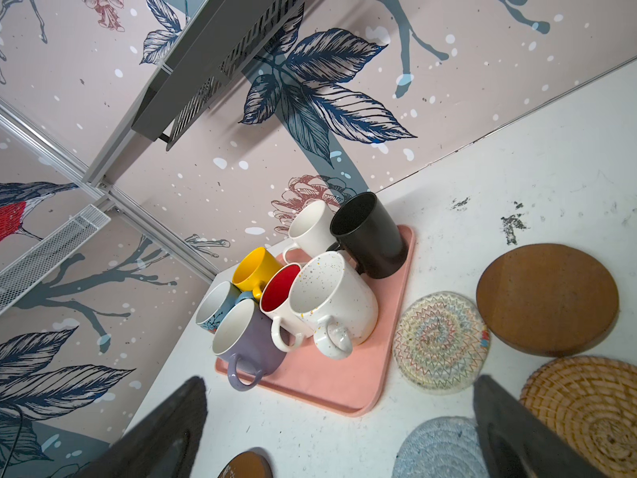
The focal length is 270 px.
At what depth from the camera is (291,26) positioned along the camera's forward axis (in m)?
0.468

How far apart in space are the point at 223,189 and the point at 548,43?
2.365 feet

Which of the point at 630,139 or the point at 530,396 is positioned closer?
the point at 530,396

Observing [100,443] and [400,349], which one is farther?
[100,443]

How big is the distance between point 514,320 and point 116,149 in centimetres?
83.9

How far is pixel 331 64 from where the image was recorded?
0.490m

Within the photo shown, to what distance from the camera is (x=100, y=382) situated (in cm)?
68.9

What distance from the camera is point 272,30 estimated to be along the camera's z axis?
1.159 feet

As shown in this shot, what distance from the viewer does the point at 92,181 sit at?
2.502ft

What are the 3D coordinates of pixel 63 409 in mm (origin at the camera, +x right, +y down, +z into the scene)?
(-549, 346, 634)

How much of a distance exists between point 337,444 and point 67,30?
0.839 m

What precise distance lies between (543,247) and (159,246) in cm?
96.2

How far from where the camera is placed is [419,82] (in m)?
0.469

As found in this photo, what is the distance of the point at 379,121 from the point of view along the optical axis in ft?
1.737

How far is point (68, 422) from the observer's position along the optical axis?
0.632 m

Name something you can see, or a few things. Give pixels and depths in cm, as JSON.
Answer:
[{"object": "rattan coaster", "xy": [621, 417], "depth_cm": 16.5}]

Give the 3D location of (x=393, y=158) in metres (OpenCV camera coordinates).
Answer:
(0.163, -0.163, 0.566)

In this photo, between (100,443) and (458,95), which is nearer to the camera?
(458,95)
